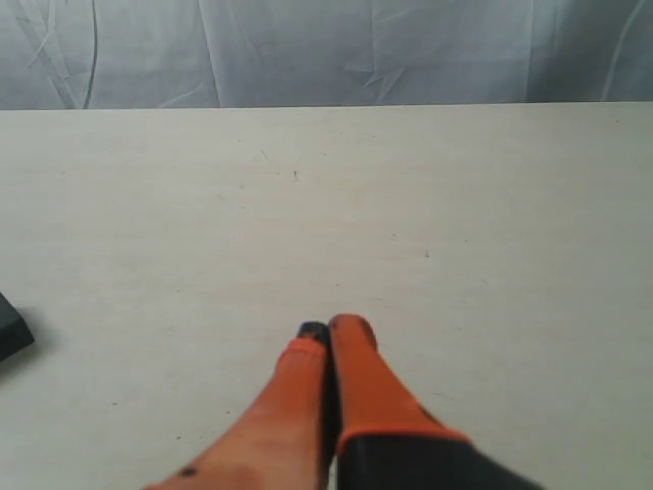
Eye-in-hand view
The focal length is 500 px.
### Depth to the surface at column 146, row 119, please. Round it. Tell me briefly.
About 65 centimetres from the camera.

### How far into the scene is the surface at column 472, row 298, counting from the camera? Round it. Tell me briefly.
37 centimetres from the camera.

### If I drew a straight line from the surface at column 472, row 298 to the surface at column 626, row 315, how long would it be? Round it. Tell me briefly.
Best guess: 10 centimetres.

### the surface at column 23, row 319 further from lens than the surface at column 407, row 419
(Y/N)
Y

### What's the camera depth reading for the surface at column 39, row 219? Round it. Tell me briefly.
Looks like 47 centimetres.

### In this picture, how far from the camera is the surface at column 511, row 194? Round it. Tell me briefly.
47 centimetres or so.

